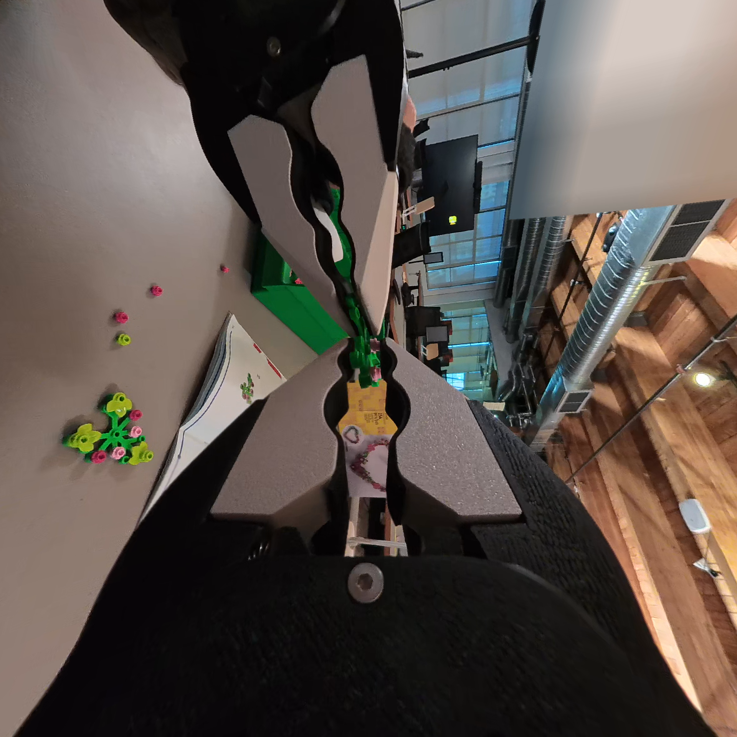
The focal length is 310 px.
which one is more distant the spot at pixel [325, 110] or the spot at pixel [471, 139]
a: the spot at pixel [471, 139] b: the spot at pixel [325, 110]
a
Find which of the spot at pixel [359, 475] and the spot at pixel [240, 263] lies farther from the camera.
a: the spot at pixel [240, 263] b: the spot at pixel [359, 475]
b
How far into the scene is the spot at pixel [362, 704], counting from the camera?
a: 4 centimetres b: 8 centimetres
a
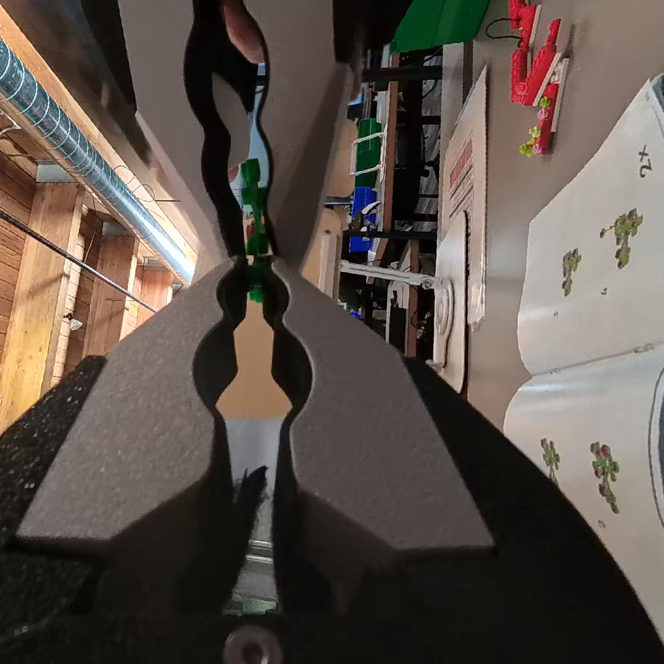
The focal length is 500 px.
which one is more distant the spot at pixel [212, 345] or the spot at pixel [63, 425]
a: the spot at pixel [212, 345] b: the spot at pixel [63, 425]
a
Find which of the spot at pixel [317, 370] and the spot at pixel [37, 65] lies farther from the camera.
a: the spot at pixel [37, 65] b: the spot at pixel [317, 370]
a
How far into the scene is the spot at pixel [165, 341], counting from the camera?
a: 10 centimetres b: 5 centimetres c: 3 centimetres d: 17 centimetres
a
